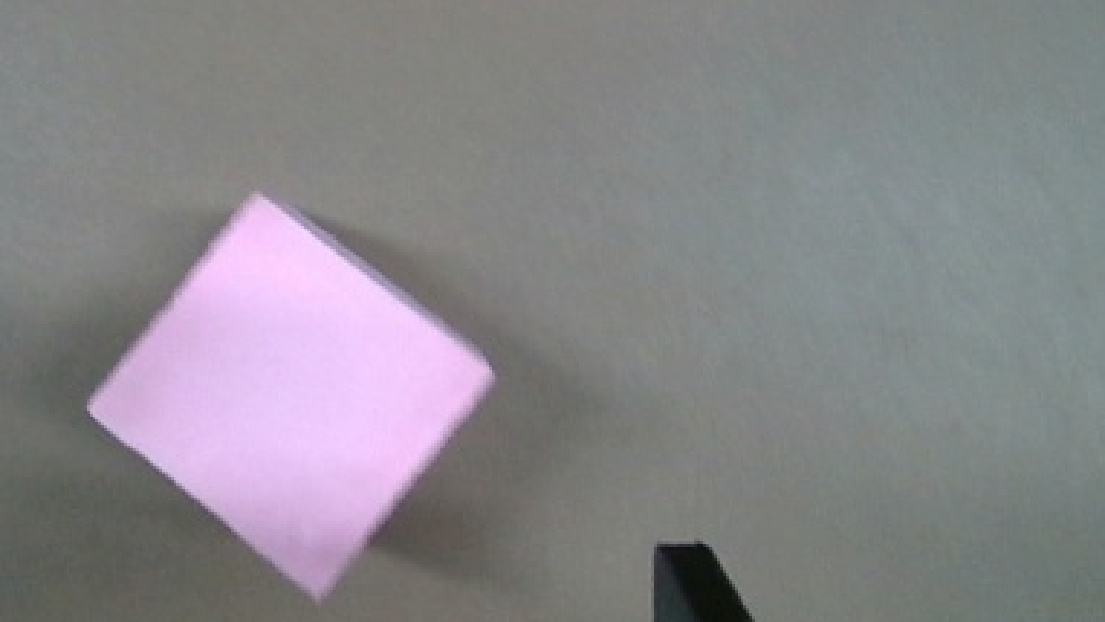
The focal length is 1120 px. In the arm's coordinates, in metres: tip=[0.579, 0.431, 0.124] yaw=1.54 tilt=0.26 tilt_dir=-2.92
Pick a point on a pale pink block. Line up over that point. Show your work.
Pale pink block: pixel (293, 392)
Where the gripper would land: (367, 491)
Gap right in the picture ≈ -0.016 m
Gap up in the picture ≈ 0.021 m
Picture right, in the arm's axes = (cos(yaw), sin(yaw)) = (cos(1.54), sin(1.54)) = (0.031, 1.000)
Picture up, in the arm's axes = (-sin(yaw), cos(yaw)) = (-1.000, 0.031)
Move = gap right · picture right + gap up · picture up = -0.016 · (0.031, 1.000) + 0.021 · (-1.000, 0.031) = (-0.021, -0.015) m
New position = tip + move = (0.579, 0.431) + (-0.021, -0.015) = (0.558, 0.416) m
Length of the move = √((-0.021)² + (-0.015)²) = 0.026 m
Lined up before moving (within 0.02 m)? 0.026 ≥ 0.02, so no
